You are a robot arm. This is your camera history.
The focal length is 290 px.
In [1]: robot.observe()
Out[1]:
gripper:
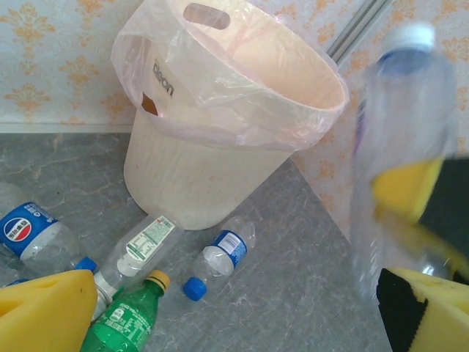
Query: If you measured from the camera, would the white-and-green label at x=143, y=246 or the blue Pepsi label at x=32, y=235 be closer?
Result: That's the blue Pepsi label.
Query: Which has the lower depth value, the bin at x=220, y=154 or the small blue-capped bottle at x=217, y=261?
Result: The bin, it seems.
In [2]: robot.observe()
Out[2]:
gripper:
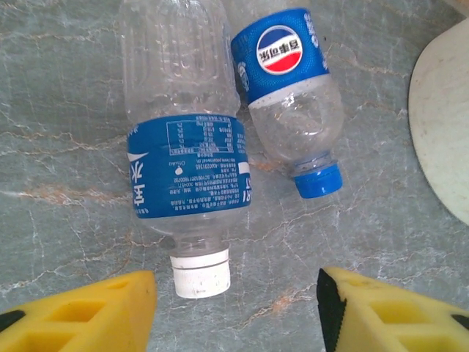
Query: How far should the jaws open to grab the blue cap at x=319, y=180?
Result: 1.8 cm or so.
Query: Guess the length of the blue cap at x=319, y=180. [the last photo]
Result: Probably 3.0 cm.
